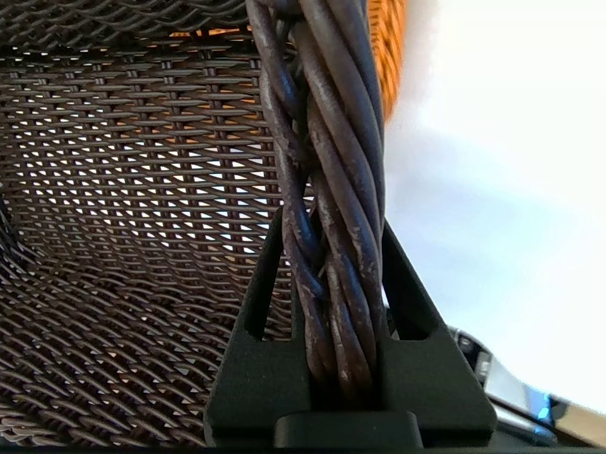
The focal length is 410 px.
So which is further, point x=402, y=215 or point x=489, y=34?

Between point x=402, y=215 and point x=489, y=34, the one lying at greater depth is point x=402, y=215.

How much extra depth does point x=505, y=360 have over point x=569, y=21 (inches)?

The extra depth of point x=505, y=360 over point x=569, y=21 is 2.9 in.

How far back from the lens is point x=490, y=96 (inches)?

The estimated depth of point x=490, y=96 from the camera is 13.8 in.

